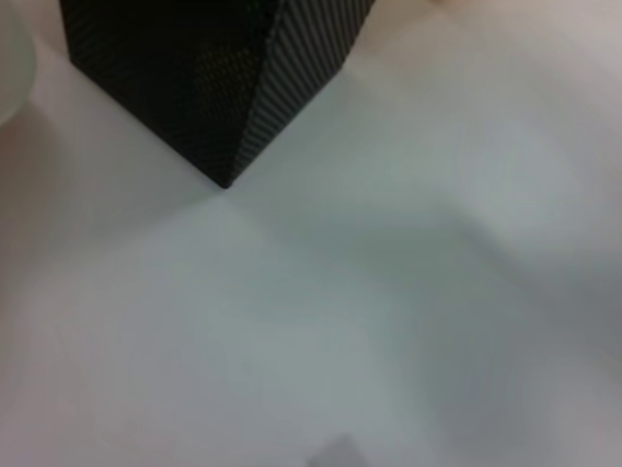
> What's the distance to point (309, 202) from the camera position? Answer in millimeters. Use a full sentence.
Measured from the camera, point (309, 202) is 234 millimeters away.
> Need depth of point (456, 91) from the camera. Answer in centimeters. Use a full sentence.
Looking through the camera, point (456, 91) is about 26.4 centimeters away.
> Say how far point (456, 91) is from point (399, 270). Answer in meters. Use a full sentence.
The distance separating point (456, 91) and point (399, 270) is roughly 0.080 meters.
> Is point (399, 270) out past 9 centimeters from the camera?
Yes.
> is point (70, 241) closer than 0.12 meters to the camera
No.
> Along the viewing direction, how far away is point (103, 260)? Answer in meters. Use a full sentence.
From where the picture was taken, point (103, 260) is about 0.212 meters away.
